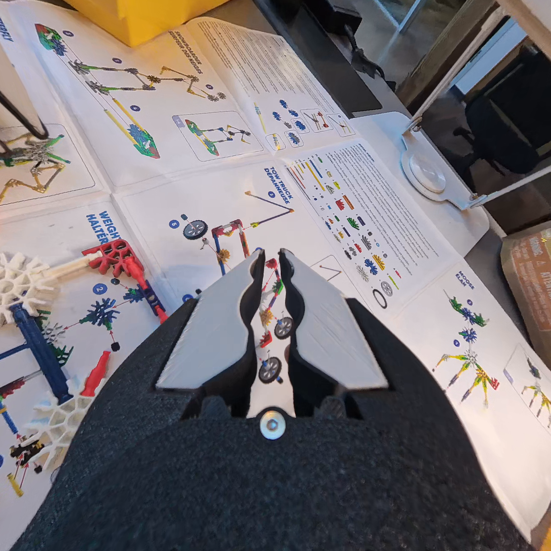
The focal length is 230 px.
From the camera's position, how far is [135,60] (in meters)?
0.207

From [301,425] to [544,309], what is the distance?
37.2cm

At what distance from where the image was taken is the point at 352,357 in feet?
0.234

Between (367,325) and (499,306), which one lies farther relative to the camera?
(499,306)

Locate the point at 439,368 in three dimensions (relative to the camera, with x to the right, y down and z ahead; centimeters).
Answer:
(14.8, 8.4, 20.9)

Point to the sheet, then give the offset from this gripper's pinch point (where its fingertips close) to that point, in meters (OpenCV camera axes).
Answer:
[208,184], offset (-0.055, -0.060, 0.037)

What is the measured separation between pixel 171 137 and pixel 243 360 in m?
0.201

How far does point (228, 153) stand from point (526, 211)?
3159 mm

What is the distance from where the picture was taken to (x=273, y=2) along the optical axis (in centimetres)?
34.6

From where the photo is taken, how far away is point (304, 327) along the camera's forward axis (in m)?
0.082

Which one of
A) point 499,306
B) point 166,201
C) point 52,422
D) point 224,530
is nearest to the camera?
point 224,530

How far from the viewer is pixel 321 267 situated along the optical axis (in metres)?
0.202

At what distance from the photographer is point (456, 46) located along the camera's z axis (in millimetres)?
1636

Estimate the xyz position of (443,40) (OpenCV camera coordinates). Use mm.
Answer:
(1216, -1701, 1670)

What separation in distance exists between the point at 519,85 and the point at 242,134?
2122mm

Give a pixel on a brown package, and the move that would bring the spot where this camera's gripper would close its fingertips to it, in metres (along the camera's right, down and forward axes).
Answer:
(530,283), offset (0.309, 0.024, 0.127)

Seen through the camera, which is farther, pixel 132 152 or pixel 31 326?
pixel 132 152

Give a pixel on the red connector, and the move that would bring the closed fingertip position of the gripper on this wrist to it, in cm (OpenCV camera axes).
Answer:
(116,256), offset (-10.0, 0.3, -0.8)

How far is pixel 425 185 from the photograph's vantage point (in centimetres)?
30.1

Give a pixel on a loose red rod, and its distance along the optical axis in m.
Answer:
(97, 375), 0.118 m

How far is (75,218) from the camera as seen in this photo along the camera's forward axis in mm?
145
